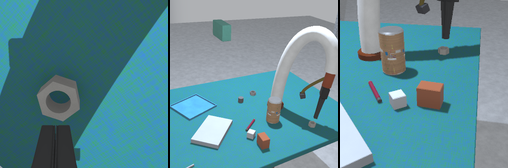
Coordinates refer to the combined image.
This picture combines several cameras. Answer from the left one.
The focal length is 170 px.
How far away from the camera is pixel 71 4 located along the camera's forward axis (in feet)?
0.410

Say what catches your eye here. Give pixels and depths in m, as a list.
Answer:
- nut (54, 106): 0.147 m

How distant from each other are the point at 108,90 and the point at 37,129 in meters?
0.080

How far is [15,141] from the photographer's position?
171mm

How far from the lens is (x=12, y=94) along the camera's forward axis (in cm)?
15.1

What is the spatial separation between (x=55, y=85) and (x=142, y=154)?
0.115 m

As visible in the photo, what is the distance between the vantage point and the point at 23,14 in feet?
0.413

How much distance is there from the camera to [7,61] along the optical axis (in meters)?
0.139

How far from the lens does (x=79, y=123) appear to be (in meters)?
0.164

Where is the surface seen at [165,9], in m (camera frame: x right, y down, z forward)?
(0.058, -0.053, 0.129)

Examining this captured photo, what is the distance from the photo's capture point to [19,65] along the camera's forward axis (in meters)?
0.141

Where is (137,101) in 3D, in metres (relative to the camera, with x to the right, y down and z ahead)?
(0.046, 0.016, 0.156)

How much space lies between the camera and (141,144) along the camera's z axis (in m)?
0.173
